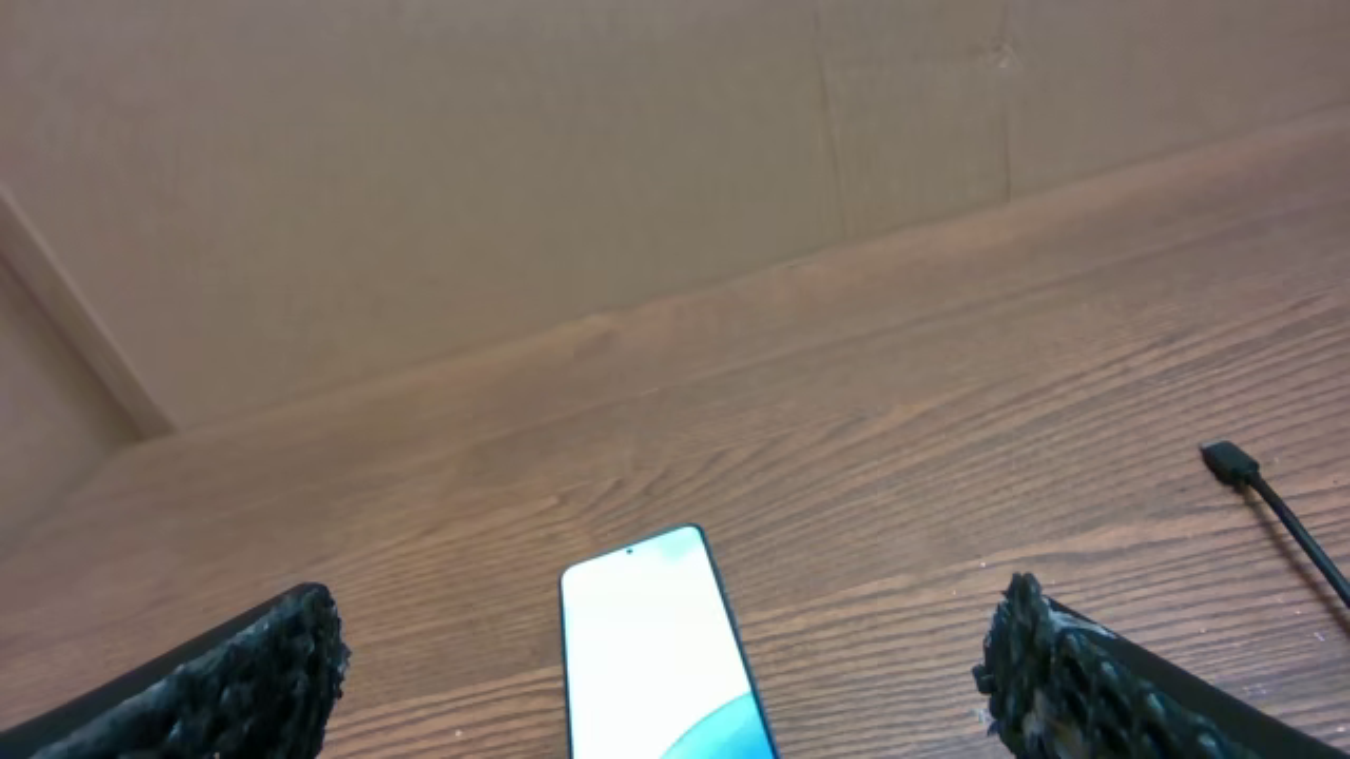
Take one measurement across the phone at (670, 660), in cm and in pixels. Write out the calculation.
Real size ≈ 7.3 cm
Endpoints: (568, 694), (736, 639)
Size in pixels = √((736 − 568)² + (694 − 639)²) = 177 px
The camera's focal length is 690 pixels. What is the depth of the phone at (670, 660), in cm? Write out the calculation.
Distance = focal length × real size ÷ size in pixels = 690 × 7.3 ÷ 177 = 28.5 cm
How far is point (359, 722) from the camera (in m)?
0.308
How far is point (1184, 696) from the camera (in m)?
0.066
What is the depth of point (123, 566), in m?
0.481
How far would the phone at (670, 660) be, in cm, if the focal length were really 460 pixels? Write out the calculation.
Distance = focal length × real size ÷ size in pixels = 460 × 7.3 ÷ 177 = 19.0 cm
